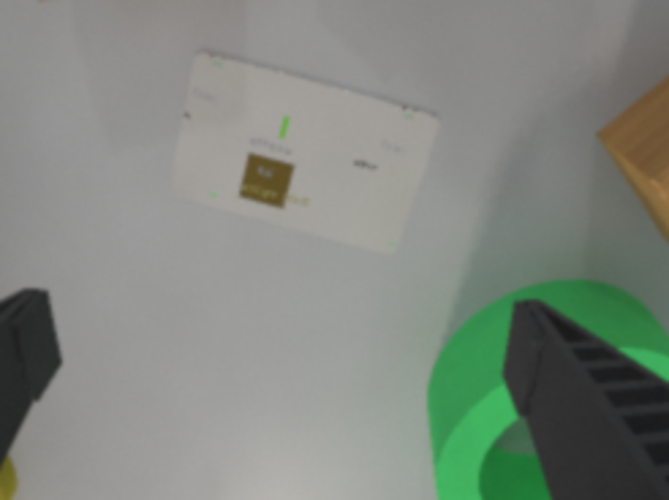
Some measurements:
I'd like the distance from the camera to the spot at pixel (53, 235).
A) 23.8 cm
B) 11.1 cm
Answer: A)
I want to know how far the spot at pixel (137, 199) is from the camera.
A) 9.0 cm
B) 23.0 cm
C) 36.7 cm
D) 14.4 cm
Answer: B)
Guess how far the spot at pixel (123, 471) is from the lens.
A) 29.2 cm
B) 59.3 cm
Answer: A)
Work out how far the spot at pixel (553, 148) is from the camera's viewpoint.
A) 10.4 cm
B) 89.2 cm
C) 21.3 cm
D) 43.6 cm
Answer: C)
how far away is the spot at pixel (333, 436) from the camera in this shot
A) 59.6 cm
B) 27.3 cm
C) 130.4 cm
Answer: B)
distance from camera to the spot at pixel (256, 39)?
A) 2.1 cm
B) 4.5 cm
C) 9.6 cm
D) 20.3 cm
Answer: D)
